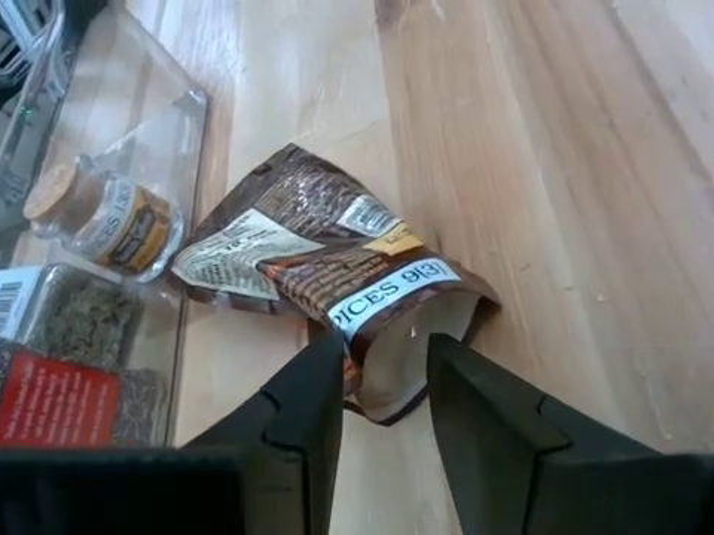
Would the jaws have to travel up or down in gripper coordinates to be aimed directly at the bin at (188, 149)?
Up

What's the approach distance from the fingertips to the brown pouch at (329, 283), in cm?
2.2 centimeters

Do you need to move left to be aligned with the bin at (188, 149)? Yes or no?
Yes

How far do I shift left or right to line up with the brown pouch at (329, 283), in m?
0.014 meters left

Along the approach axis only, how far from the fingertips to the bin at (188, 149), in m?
0.170 meters

